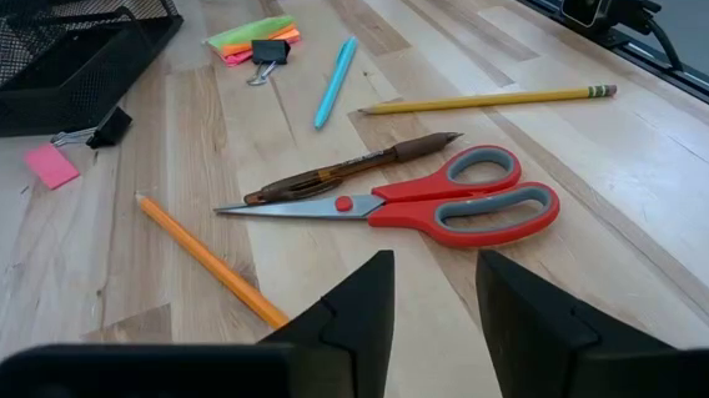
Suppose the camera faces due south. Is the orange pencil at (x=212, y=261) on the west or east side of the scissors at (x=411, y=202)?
east

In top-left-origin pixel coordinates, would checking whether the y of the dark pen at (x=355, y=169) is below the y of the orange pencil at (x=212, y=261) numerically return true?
yes

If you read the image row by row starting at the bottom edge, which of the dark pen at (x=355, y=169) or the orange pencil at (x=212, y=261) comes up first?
the orange pencil

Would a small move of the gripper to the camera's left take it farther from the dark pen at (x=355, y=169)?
no

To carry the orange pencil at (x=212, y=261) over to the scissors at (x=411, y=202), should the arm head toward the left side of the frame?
no

